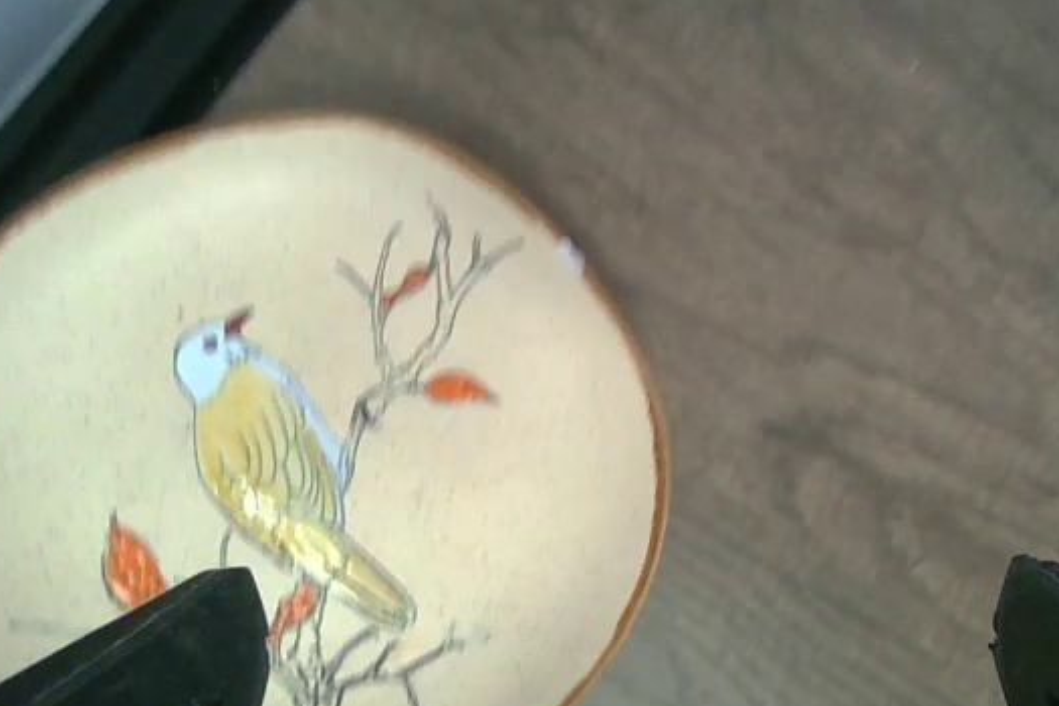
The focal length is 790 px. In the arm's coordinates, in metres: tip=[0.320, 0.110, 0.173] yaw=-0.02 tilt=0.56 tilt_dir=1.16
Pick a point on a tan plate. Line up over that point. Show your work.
Tan plate: pixel (408, 428)
Spot straight below the gripper: (518, 475)
Offset right in the picture: about -0.032 m
Offset up in the picture: about 0.014 m
Picture right, in the arm's axes = (cos(yaw), sin(yaw)) = (cos(-0.02), sin(-0.02)) = (1.000, -0.020)
Picture up, in the arm's axes = (-sin(yaw), cos(yaw)) = (0.020, 1.000)
Move = offset right * picture right + offset up * picture up = -0.032 * (1.000, -0.020) + 0.014 * (0.020, 1.000) = (-0.032, 0.015) m
Goal = tip + move = (0.320, 0.110) + (-0.032, 0.015) = (0.288, 0.125) m
Length of the move = sqrt((-0.032)^2 + 0.015^2) = 0.035 m
Lined up already (within 0.02 m)? 0.035 >= 0.02, so no
